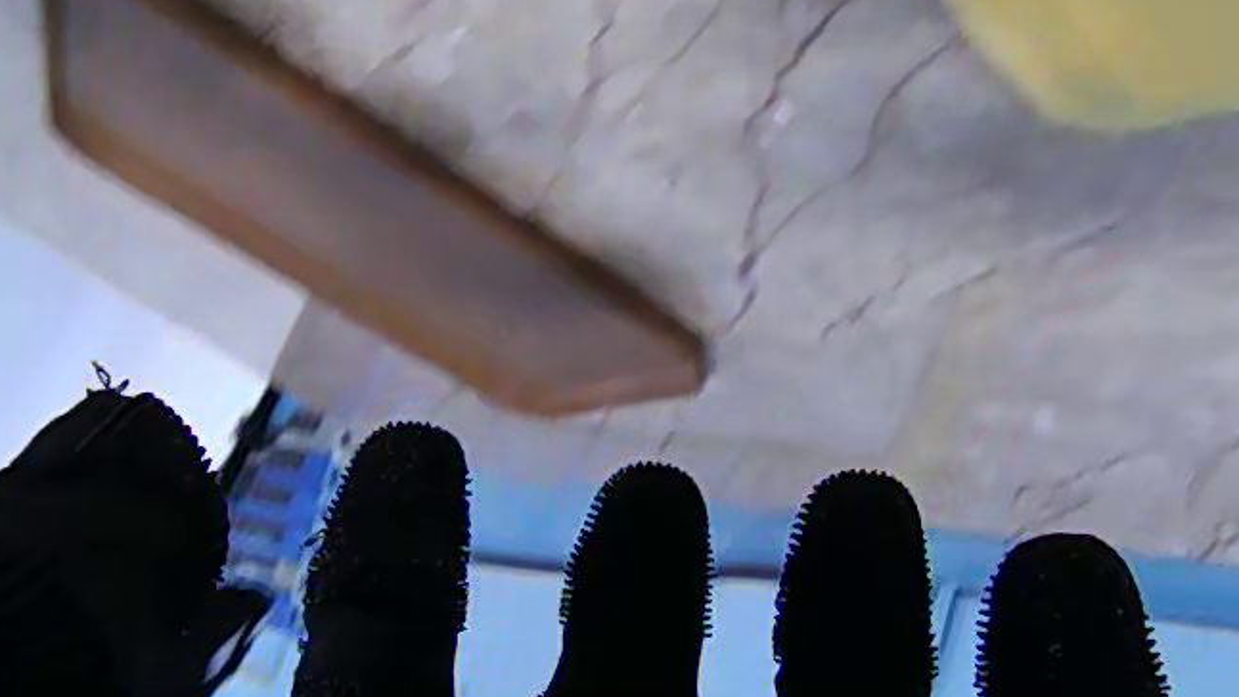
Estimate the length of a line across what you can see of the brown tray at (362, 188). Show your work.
Physical size ≈ 31.1 cm
Edges: (40, 9), (638, 403)
Size in the image = √((638 − 40)² + (403 − 9)²) = 716 px
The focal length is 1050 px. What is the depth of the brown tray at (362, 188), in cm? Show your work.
Depth = focal length × physical size / size in the image = 1050 × 31.1 / 716 = 45.6 cm
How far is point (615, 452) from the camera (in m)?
0.679
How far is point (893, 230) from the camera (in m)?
0.319
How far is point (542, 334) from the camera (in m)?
0.505
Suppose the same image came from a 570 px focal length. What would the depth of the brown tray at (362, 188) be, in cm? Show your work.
Depth = focal length × physical size / size in the image = 570 × 31.1 / 716 = 24.8 cm
